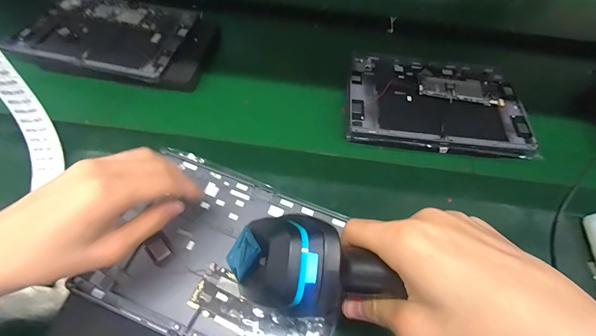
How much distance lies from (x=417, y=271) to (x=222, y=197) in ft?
0.771

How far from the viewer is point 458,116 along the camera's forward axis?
426 millimetres

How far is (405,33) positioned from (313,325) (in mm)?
512

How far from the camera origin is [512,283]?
0.481 feet

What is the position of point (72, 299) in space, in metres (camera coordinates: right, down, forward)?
(-0.215, 0.125, 0.287)

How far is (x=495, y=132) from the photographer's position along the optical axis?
1.361ft

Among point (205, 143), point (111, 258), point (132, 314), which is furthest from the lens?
point (205, 143)

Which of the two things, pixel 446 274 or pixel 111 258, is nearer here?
pixel 446 274

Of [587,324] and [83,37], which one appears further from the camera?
[83,37]

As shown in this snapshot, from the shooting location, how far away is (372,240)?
0.188 m

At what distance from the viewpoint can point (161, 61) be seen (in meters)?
0.458

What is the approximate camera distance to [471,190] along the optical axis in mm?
390

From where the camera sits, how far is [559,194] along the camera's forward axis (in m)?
0.377

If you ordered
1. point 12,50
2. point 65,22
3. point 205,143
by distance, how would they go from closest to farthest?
point 205,143
point 12,50
point 65,22

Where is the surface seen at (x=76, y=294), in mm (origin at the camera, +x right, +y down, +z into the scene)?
(-212, 121, 287)

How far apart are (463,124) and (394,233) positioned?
0.315 m

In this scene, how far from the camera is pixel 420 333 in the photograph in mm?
163

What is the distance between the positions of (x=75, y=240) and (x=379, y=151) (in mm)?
351

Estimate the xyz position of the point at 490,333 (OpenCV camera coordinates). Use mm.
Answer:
(91, 78, 143)

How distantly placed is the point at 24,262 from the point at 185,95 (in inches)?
11.82

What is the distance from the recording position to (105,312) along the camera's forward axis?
0.287 meters

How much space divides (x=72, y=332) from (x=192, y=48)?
0.402 meters

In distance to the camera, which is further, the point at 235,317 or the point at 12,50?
the point at 12,50
